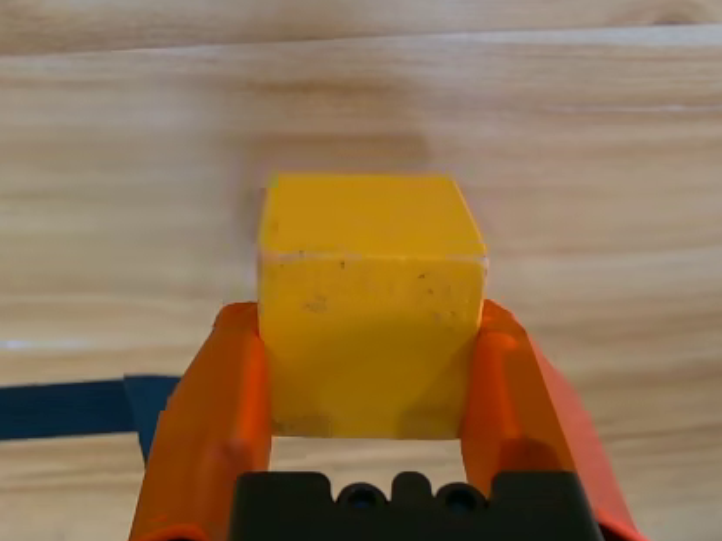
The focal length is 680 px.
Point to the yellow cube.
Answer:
(369, 289)

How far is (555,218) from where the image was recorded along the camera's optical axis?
0.173 meters

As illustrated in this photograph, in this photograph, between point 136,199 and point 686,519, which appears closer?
point 136,199

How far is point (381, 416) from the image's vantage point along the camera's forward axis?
0.136 m

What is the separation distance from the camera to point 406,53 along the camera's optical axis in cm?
15.0

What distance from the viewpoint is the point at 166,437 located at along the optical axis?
4.06 inches

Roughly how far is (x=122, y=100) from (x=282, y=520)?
4.28 inches

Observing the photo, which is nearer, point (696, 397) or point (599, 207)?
point (599, 207)

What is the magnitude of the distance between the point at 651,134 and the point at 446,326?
0.077 m

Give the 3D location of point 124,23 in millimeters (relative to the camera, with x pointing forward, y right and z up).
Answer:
(142, -50, 52)

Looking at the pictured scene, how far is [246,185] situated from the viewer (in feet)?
0.531

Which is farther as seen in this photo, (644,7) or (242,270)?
(242,270)

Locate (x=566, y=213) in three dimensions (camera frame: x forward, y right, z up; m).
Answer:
(0.172, 0.051, 0.014)

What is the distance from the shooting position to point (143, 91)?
149mm

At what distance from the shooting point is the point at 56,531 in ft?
0.696

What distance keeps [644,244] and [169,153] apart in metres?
0.121

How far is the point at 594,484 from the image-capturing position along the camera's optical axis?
0.316 ft

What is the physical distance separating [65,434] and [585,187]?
158 mm
